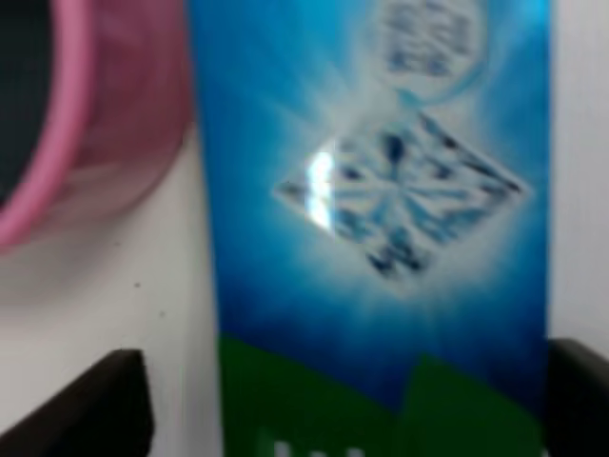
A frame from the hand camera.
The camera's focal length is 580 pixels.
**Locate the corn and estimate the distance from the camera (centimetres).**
No corn visible

